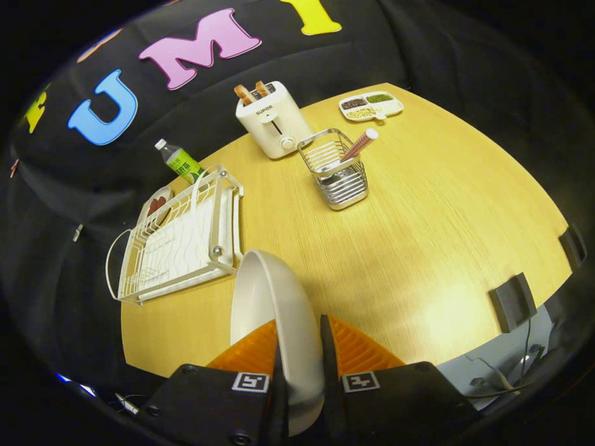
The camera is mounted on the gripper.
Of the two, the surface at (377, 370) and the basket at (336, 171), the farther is the basket at (336, 171).
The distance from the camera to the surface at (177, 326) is 0.350 m.
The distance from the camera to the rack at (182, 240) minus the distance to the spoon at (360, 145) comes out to 0.254 m.
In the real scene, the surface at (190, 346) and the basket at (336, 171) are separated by 0.430 m, point to point.
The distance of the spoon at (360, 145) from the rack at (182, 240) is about 0.448 m.
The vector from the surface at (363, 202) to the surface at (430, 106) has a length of 0.373 m.
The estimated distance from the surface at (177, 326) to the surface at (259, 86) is 0.630 m.
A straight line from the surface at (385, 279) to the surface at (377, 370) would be 0.194 m long.
